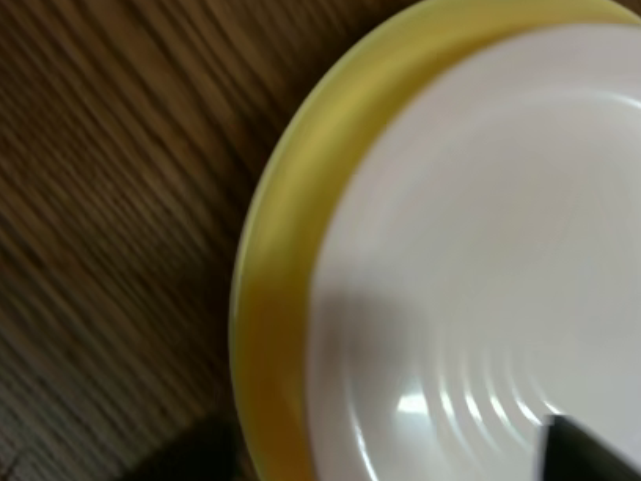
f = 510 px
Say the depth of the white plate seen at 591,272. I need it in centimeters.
15.2
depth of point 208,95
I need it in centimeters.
14.0
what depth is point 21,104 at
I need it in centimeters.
12.9
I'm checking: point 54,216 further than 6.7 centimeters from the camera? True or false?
True.
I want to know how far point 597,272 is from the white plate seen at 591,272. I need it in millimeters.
3
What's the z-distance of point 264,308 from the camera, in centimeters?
12.1
